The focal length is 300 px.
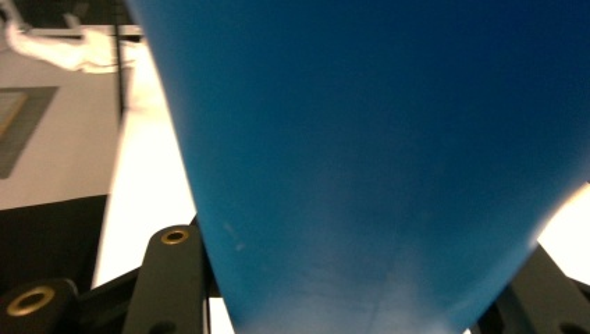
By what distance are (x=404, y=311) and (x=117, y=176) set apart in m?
0.342

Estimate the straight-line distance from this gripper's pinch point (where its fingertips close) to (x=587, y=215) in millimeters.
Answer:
402

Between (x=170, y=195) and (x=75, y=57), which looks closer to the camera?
(x=170, y=195)

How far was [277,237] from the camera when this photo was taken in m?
0.055

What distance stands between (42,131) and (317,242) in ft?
5.303

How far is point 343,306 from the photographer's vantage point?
0.216 feet

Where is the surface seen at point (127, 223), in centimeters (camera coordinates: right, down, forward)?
(-16.2, 5.5, 29.3)

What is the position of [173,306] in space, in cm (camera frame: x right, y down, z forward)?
(-2.5, 2.9, 6.2)

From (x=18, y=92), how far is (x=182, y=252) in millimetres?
1866

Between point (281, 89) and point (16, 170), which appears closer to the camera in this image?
point (281, 89)

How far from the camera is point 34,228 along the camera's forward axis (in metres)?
0.394

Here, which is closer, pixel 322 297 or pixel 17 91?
pixel 322 297

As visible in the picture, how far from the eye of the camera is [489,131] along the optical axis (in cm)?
3.9

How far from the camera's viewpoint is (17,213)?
41.2cm

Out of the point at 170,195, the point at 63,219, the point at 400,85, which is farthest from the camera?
the point at 63,219

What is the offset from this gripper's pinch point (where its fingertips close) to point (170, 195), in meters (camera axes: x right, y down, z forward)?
(-0.139, 0.024, 0.206)

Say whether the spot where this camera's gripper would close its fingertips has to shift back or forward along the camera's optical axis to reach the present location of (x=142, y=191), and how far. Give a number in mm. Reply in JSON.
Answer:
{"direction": "forward", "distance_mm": 207}

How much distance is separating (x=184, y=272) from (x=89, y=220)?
43.7 cm

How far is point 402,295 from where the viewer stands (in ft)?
0.206

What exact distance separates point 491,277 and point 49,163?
1464mm

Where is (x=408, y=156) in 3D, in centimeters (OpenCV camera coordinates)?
(1.6, -0.1, 4.2)

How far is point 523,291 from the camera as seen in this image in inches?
2.53

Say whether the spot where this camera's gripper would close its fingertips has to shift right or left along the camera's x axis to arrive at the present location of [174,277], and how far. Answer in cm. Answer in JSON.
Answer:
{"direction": "left", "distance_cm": 3.6}

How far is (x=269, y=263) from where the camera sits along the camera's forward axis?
60mm

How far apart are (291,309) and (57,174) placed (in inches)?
53.96

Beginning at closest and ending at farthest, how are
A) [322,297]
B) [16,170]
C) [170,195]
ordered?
1. [322,297]
2. [170,195]
3. [16,170]

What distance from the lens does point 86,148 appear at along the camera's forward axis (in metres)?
1.220
